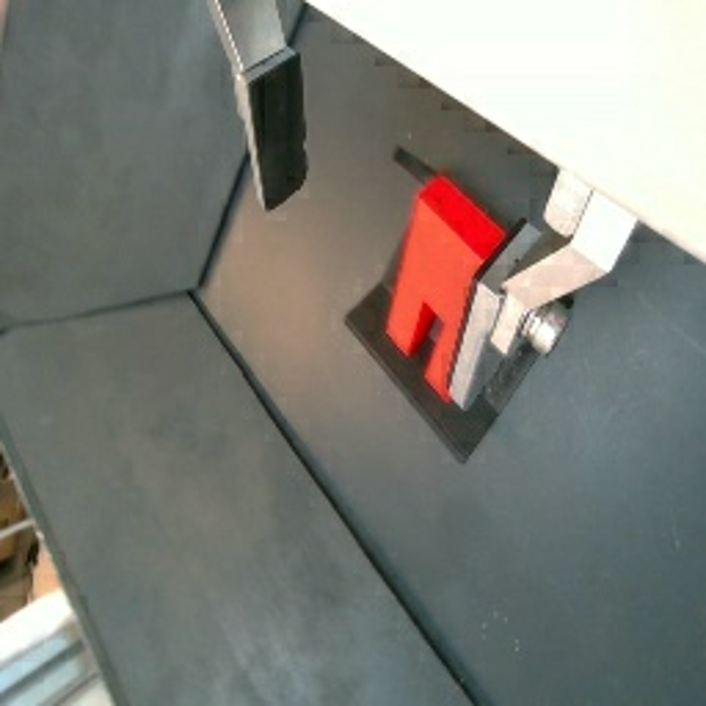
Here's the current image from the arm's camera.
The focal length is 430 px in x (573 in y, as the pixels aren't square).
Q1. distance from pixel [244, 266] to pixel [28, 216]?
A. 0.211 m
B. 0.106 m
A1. A.

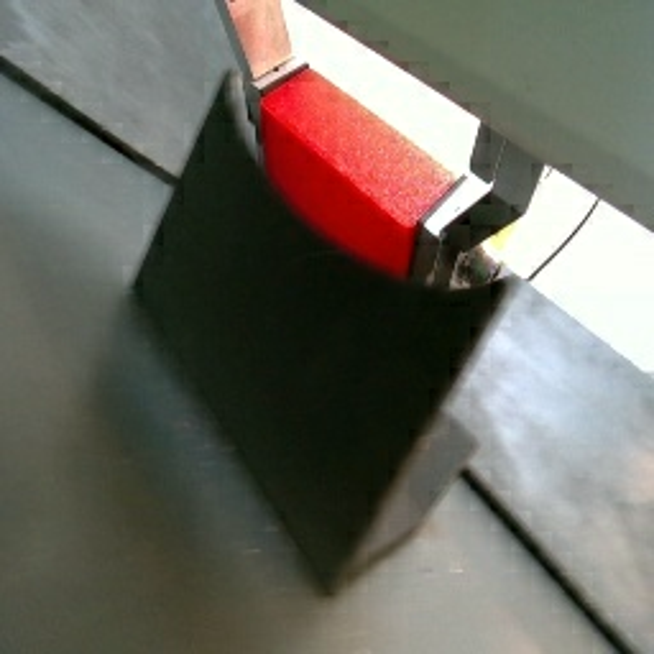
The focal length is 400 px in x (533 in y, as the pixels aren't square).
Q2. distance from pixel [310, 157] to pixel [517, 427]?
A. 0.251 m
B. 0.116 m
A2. A.

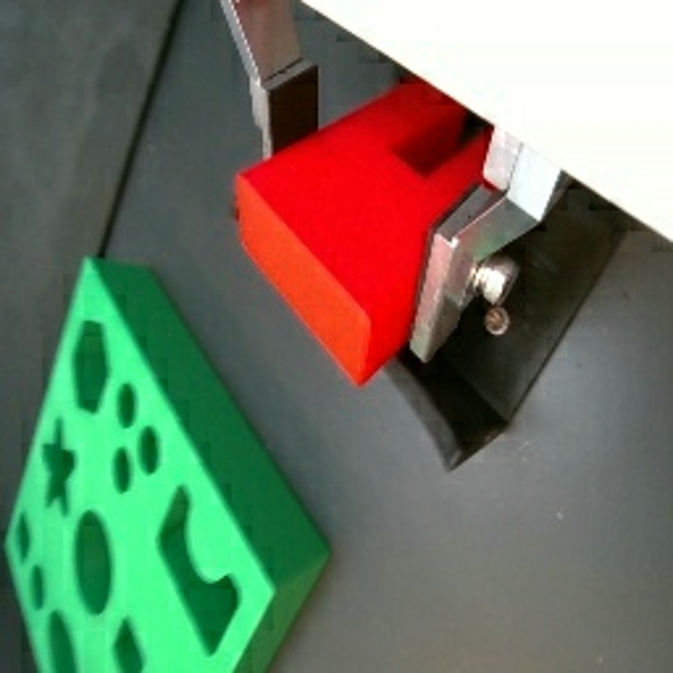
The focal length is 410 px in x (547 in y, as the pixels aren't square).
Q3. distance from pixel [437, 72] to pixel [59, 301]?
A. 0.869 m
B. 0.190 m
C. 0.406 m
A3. C.

